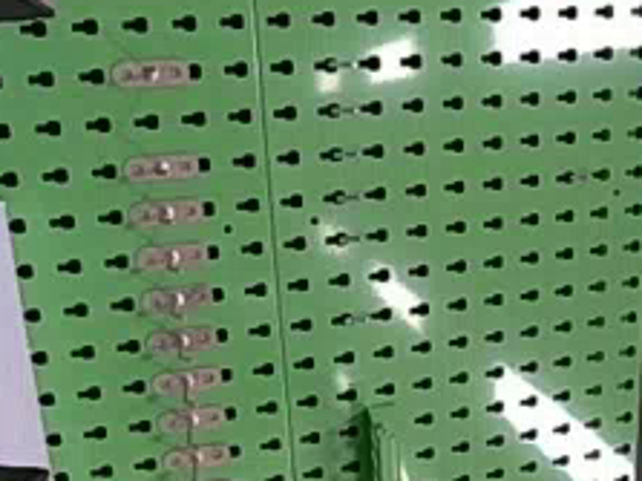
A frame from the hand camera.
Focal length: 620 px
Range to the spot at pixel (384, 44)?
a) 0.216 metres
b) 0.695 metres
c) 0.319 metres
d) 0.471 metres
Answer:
b) 0.695 metres
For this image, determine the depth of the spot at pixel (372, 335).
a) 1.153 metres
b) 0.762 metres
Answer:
b) 0.762 metres
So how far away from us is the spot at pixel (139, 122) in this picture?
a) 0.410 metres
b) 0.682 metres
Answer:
b) 0.682 metres
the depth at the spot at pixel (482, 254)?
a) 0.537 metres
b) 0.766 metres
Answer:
b) 0.766 metres
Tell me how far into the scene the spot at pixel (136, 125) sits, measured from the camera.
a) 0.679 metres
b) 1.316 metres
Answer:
a) 0.679 metres
